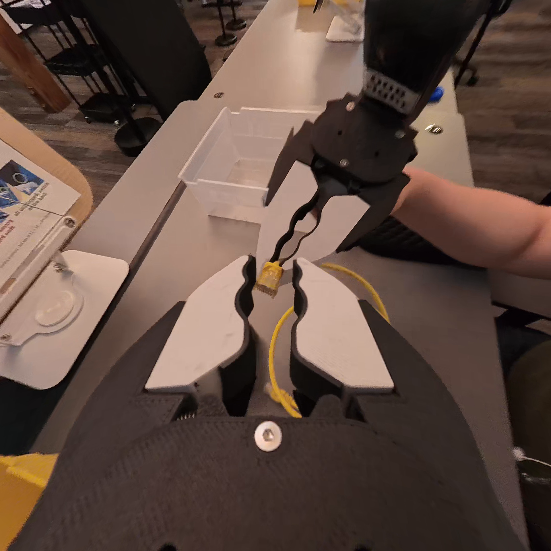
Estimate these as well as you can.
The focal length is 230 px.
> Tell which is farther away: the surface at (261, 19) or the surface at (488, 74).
The surface at (488, 74)
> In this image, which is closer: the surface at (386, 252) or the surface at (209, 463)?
The surface at (209, 463)
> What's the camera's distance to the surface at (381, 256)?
39.5 centimetres
